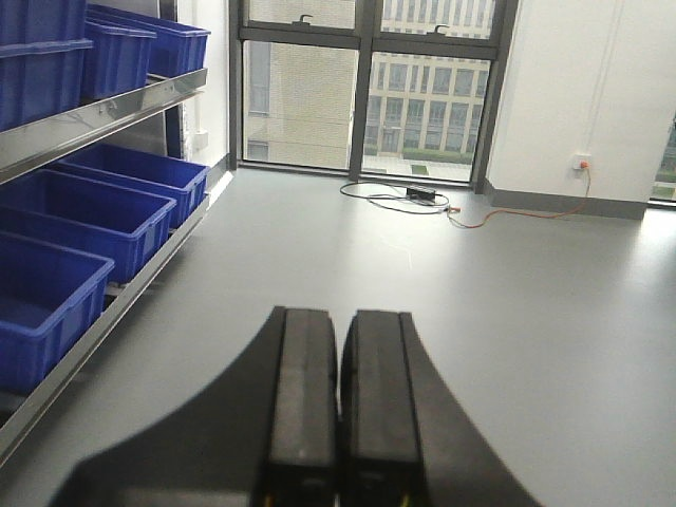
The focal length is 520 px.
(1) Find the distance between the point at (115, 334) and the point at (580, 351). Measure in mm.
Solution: 1540 mm or so.
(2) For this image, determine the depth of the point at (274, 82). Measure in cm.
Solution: Maybe 326.7 cm.
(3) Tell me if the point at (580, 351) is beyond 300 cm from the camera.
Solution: nope
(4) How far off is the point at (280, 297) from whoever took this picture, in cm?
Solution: Somewhere near 204.3 cm.
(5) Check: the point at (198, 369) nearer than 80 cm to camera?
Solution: nope
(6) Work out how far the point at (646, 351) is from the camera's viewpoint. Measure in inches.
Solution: I'd estimate 70.0 in.
